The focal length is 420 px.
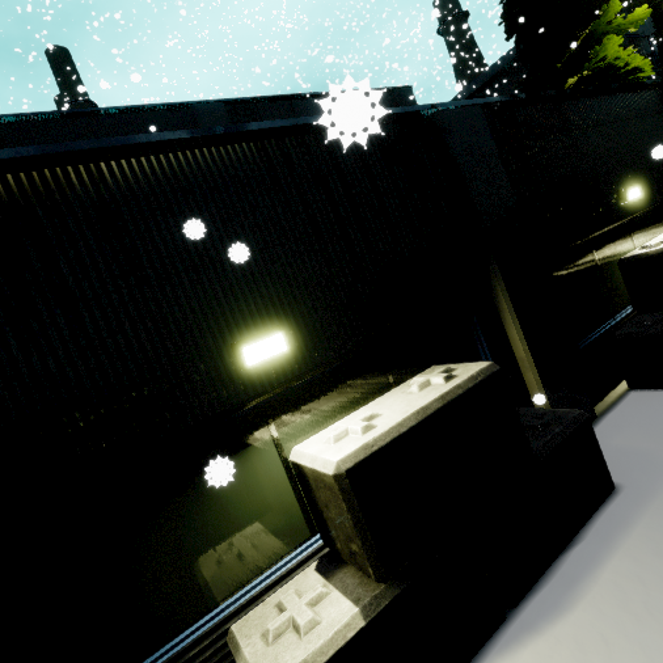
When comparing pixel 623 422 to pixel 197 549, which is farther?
pixel 623 422

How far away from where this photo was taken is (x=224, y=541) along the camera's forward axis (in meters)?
3.92

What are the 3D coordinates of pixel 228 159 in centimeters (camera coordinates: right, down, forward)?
(-103, -175, 423)

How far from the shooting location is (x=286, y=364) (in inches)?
167

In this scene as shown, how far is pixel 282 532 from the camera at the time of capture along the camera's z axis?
416cm

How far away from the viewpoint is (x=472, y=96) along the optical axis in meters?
34.1

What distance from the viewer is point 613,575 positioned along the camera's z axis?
354 cm

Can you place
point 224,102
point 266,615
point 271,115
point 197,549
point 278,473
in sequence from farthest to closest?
point 271,115 > point 224,102 > point 278,473 > point 197,549 > point 266,615

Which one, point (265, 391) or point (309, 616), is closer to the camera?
point (309, 616)

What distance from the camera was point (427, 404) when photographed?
3.56 metres

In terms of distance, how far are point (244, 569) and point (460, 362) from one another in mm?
3398

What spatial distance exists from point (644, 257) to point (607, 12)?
10673mm

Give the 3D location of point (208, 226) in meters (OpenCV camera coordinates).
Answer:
(-1.17, -1.02, 4.06)

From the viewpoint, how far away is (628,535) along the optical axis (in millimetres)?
3869

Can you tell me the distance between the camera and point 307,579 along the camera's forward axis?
3651 millimetres

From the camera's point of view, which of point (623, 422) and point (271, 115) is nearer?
point (623, 422)

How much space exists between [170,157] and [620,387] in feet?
24.1

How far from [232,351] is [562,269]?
223 inches

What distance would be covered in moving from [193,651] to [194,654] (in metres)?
0.03

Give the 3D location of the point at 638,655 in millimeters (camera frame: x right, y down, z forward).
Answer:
(2127, 2236, 2883)

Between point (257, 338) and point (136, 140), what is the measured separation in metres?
1.98

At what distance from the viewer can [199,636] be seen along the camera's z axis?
3.64 metres

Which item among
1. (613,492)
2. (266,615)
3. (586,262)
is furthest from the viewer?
(586,262)
